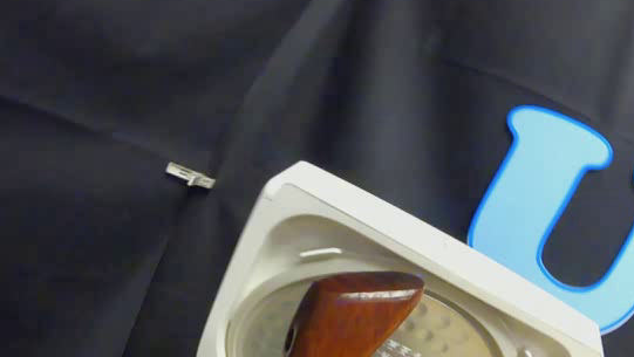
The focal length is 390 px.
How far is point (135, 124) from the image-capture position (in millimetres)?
805

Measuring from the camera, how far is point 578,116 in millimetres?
468

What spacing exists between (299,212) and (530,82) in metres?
0.513

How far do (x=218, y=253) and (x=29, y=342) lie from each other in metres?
0.557

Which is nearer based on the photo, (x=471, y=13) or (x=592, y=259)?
(x=592, y=259)

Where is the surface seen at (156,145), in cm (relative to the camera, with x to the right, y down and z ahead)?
(-36.8, -9.1, 81.0)

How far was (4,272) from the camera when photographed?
22.63 inches

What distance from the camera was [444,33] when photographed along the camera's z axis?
582 millimetres

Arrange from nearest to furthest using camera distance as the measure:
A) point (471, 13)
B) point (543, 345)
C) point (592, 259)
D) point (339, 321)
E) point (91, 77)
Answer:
1. point (339, 321)
2. point (543, 345)
3. point (592, 259)
4. point (471, 13)
5. point (91, 77)

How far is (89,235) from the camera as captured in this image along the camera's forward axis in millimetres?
773

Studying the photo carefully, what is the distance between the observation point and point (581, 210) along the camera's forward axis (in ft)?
1.384

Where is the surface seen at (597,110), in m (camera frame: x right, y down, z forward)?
(0.437, -0.130, 0.457)

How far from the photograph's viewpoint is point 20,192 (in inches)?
24.29

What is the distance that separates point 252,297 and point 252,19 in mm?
725

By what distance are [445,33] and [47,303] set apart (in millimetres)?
1053

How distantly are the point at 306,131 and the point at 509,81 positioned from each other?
0.365m

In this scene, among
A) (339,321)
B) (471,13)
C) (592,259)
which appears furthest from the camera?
(471,13)

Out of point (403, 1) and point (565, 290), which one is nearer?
point (565, 290)

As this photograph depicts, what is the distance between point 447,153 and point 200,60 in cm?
56.3

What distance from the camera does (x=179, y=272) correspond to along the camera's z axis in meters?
0.754

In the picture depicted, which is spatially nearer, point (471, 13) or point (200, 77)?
point (471, 13)

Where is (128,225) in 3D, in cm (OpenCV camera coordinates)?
(-44.8, 12.1, 80.7)

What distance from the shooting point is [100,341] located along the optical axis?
776mm
